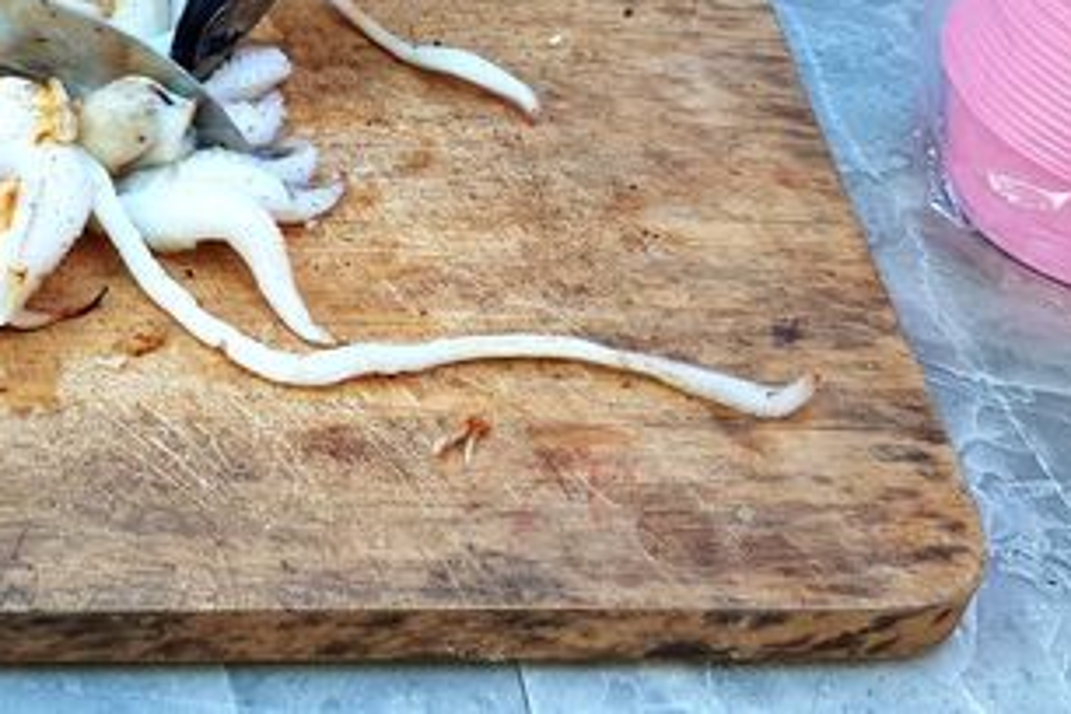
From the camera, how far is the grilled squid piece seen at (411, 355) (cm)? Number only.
76.6
